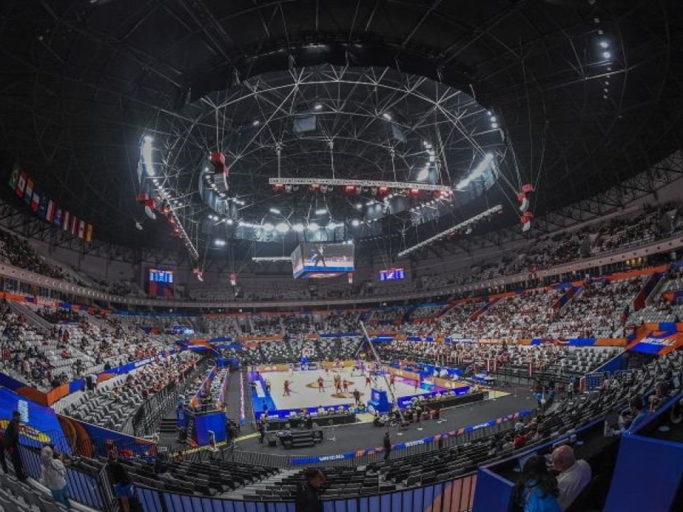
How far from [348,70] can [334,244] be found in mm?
23432

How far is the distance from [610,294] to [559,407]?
23.9 meters

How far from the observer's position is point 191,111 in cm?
2546

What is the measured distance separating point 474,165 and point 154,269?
1780 inches

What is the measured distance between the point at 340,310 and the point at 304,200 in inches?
933

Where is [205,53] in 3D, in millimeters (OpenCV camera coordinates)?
(-6158, -9161, 18921)

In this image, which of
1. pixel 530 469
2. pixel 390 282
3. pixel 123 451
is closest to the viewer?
pixel 530 469

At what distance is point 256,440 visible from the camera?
19047mm

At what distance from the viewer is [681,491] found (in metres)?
3.48

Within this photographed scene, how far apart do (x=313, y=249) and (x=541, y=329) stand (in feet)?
74.9

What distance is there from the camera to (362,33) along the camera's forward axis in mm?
18700

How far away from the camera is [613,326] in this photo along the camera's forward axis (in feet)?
104

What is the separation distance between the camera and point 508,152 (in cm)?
2994

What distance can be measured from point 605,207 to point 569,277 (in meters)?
8.12

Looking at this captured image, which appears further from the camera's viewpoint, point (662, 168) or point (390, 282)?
point (390, 282)

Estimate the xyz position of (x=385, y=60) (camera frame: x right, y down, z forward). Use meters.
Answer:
(2.06, -9.16, 19.91)

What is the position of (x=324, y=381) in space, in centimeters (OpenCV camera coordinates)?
(-154, 1077, 3619)

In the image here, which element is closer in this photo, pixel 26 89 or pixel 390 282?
pixel 26 89

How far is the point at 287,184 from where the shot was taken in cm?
2358

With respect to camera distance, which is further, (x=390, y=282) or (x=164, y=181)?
(x=390, y=282)

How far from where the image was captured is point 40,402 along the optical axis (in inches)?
604

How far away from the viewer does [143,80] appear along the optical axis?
20191 mm

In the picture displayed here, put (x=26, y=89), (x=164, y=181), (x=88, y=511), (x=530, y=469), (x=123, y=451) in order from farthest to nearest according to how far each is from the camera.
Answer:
(x=164, y=181) → (x=26, y=89) → (x=123, y=451) → (x=88, y=511) → (x=530, y=469)
